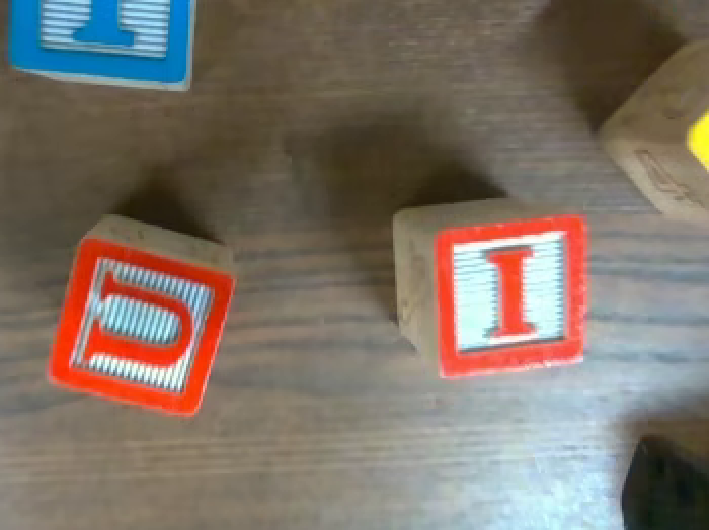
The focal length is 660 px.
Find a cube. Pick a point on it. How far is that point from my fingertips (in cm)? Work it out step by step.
Where the fingertips would meet: at (254, 488), depth ≈ 9.5 cm
Cube: at (491, 255), depth ≈ 12.7 cm
Forward = object depth - fingertip depth = 12.7 - 9.5 = 3.2 cm
Right of the fingertips ≈ 4.6 cm
Down from the fingertips ≈ -3.4 cm
Total distance = sqrt(forward^2 + right^2 + down^2) = sqrt(3.2^2 + 4.6^2 + (-3.4)^2) = 6.6 cm
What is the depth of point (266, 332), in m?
0.159
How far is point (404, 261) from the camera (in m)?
0.150
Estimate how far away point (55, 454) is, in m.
0.162
